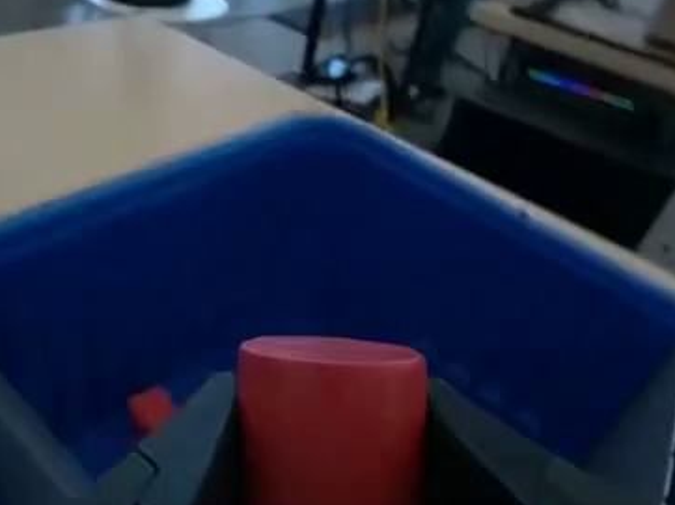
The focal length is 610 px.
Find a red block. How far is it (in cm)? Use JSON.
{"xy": [330, 448], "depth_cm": 8.0}
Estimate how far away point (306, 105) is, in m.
1.081
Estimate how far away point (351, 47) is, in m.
2.737
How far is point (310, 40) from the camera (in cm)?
260.9
